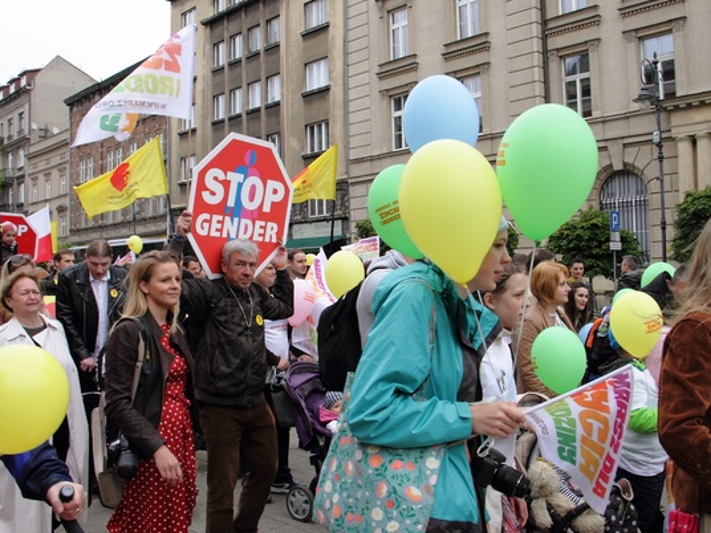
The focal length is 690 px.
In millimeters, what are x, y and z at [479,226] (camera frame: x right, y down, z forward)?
(405, -132, 2252)

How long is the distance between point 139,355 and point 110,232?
40.3 m

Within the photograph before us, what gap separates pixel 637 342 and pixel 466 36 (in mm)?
20148

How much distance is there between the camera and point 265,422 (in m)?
4.51

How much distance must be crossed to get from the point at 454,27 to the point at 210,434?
68.9ft

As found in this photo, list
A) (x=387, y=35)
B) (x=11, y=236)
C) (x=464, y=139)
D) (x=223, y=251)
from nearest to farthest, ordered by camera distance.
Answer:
(x=464, y=139) < (x=223, y=251) < (x=11, y=236) < (x=387, y=35)

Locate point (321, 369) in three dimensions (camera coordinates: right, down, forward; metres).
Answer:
(-0.16, 0.48, 3.28)

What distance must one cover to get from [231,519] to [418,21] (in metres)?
22.1

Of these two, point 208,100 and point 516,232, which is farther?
point 208,100

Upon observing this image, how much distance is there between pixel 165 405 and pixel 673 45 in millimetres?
18629

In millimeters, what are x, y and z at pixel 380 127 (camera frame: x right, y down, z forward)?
(898, -5047, 25218)

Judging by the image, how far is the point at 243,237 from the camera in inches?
188

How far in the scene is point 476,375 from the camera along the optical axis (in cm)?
235

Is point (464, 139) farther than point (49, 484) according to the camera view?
Yes

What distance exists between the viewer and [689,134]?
17925 millimetres

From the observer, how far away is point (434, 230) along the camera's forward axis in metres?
2.23

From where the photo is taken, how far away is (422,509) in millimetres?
2036

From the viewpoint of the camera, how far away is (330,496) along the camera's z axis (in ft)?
7.31

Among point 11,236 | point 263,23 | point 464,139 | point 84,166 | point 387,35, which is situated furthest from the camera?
point 84,166

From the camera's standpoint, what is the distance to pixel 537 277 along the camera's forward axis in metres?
4.72

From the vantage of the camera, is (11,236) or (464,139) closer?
(464,139)

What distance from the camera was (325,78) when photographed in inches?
1099

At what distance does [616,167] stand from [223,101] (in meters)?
20.6
